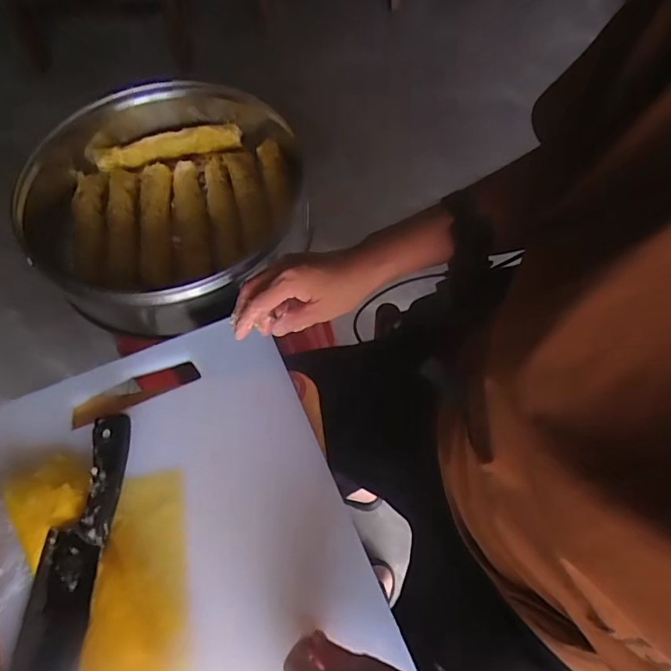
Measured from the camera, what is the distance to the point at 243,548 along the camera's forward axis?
44.6 centimetres

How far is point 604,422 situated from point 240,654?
1.183 ft

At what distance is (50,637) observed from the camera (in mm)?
413

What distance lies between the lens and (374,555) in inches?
35.98

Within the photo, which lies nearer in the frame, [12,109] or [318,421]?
[318,421]

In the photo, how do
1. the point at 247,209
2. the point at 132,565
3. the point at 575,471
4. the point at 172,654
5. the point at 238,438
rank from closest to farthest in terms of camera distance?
the point at 575,471, the point at 172,654, the point at 132,565, the point at 238,438, the point at 247,209

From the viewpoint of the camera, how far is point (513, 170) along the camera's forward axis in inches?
16.07

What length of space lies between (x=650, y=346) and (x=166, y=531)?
0.431 m

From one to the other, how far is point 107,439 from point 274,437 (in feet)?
0.542

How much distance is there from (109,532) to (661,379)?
1.511 feet

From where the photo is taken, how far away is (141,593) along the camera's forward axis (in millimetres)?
417

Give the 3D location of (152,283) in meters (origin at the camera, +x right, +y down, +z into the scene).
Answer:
(-0.255, -0.073, 0.661)

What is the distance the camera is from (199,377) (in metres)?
0.530

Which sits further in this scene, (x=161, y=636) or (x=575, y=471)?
(x=161, y=636)

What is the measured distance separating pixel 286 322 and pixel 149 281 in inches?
11.89

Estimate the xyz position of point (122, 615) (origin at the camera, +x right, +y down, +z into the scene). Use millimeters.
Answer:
(-182, 238, 404)

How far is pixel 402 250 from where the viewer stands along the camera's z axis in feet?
1.394

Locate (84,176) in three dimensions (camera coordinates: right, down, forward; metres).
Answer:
(-0.397, -0.253, 0.751)

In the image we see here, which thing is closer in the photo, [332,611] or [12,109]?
[332,611]

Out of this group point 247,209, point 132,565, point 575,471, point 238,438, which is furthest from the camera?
point 247,209

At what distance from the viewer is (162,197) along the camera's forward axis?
2.410 feet

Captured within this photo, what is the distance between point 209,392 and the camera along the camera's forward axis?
0.523 metres

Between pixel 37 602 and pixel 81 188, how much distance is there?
583 mm
